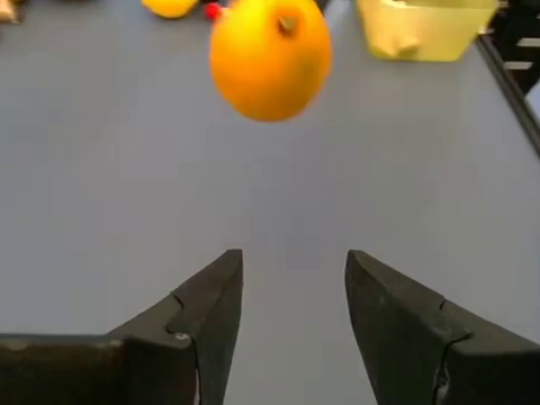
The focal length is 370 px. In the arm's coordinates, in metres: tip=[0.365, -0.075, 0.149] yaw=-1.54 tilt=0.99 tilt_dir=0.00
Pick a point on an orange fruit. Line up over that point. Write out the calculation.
Orange fruit: pixel (270, 46)
Spot straight below the gripper: (258, 380)
Error right in the image: about -0.004 m
Error up in the image: about 0.087 m
Image right, in the arm's axes = (cos(yaw), sin(yaw)) = (cos(-1.54), sin(-1.54)) = (0.031, -1.000)
Image up, in the arm's axes = (-sin(yaw), cos(yaw)) = (1.000, 0.031)
Move = error right * image right + error up * image up = -0.004 * (0.031, -1.000) + 0.087 * (1.000, 0.031) = (0.087, 0.007) m
Target = tip + move = (0.365, -0.075) + (0.087, 0.007) = (0.452, -0.068) m
Length of the move = sqrt(0.087^2 + 0.007^2) = 0.087 m
Lined up to begin with (within 0.02 m)? 0.087 >= 0.02, so no
